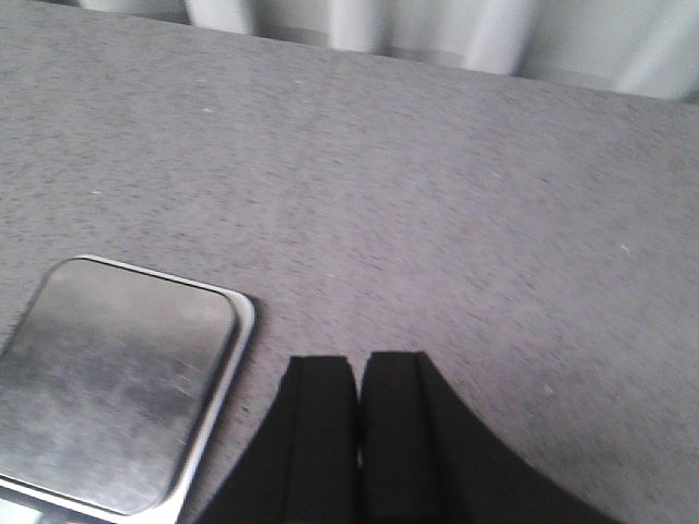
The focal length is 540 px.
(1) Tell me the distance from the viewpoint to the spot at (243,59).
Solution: The spot at (243,59) sits about 0.511 meters away.
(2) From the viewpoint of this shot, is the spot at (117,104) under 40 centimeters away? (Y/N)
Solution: N.
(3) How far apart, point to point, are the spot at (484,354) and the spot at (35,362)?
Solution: Roughly 0.296 meters in a straight line.
